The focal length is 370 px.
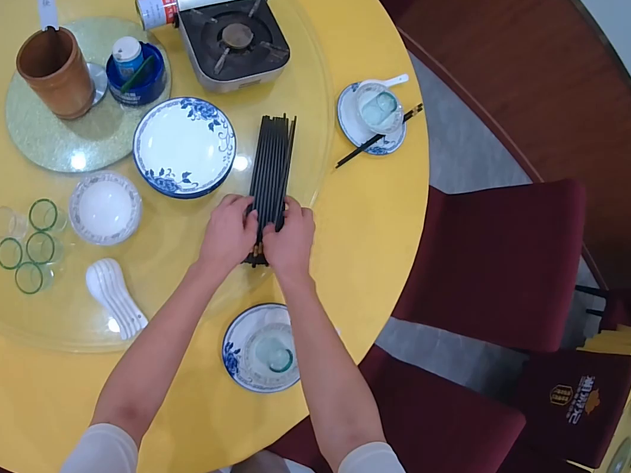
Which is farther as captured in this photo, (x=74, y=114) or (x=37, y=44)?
(x=74, y=114)

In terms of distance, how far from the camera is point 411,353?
1608 mm

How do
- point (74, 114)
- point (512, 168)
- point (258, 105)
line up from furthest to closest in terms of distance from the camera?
point (512, 168) → point (258, 105) → point (74, 114)

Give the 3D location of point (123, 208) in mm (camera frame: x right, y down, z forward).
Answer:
(-279, -41, 485)

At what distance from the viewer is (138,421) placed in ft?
1.125

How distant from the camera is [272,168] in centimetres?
63.4

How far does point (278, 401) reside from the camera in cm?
64.0

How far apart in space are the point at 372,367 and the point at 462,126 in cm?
138.1

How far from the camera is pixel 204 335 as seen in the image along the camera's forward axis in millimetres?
590

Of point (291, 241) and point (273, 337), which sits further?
point (273, 337)

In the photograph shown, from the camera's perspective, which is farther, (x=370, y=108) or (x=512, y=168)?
(x=512, y=168)

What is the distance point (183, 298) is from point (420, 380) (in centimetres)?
69.9

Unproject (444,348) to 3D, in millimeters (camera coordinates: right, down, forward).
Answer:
(654, 545, 1685)

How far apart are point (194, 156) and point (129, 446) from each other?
42.4 cm

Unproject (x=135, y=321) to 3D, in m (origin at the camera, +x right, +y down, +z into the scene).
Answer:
(-0.283, 0.140, 0.529)

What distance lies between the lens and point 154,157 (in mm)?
519

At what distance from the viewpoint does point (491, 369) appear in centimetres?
171.7

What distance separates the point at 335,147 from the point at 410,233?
230 millimetres

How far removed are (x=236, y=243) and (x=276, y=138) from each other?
230 millimetres

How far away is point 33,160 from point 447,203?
108.4 cm

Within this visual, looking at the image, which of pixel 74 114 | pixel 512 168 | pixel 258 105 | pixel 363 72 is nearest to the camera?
pixel 74 114

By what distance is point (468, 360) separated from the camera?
1.707m

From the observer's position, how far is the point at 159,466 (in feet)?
1.826
